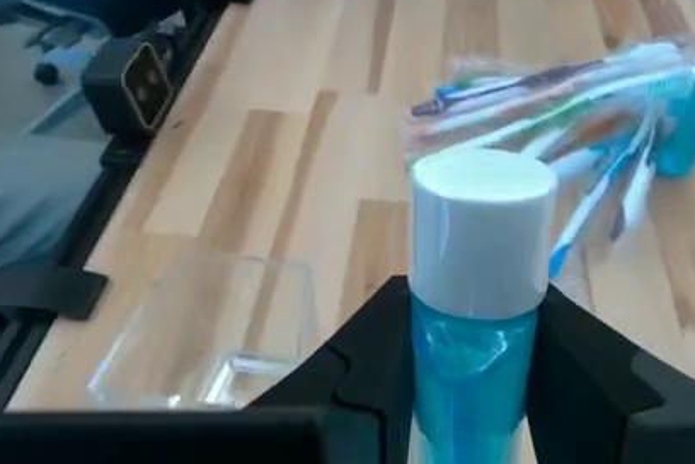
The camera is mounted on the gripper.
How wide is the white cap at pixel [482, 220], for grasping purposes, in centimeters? 2.1 cm
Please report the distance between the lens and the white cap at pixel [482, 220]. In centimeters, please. 7.9 cm from the camera.
